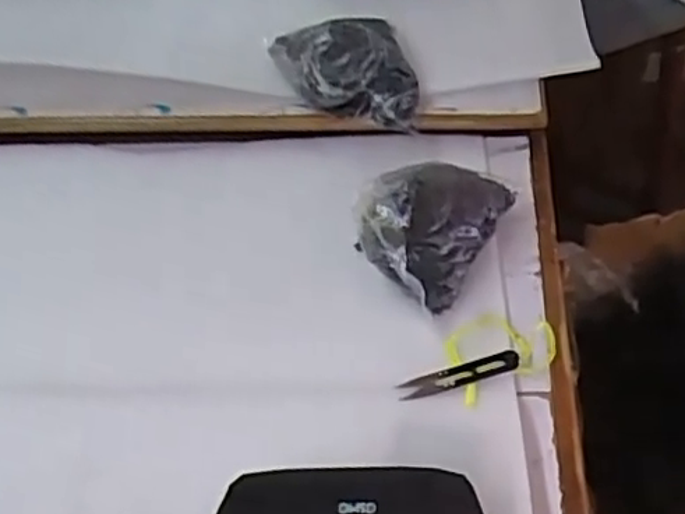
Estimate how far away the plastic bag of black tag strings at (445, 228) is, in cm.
78.7
